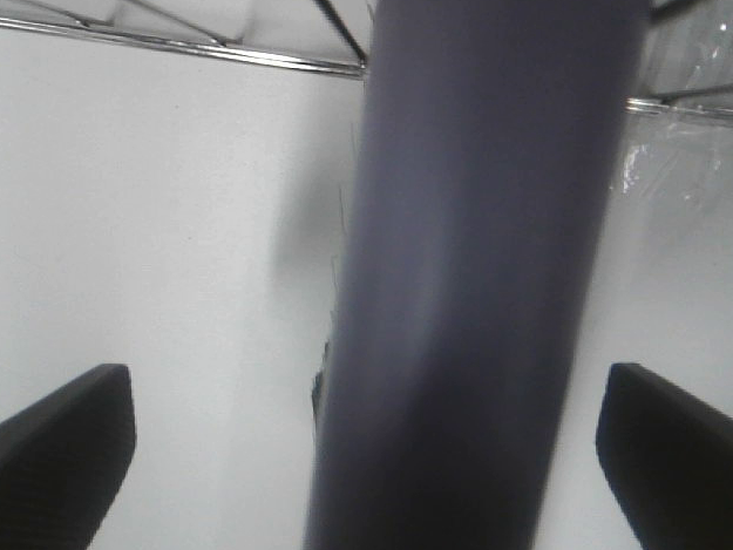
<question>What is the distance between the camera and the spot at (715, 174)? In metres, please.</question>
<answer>Somewhere near 0.155 metres.</answer>
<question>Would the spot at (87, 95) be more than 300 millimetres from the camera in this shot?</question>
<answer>Nope</answer>
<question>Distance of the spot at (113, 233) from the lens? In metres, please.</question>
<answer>The camera is 0.182 metres from the spot at (113, 233).</answer>
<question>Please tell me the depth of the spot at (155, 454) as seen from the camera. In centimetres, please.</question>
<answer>Its depth is about 20.5 centimetres.</answer>
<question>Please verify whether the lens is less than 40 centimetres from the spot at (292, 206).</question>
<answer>Yep</answer>
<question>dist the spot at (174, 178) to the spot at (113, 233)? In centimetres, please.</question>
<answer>Best guess: 2.7 centimetres.</answer>
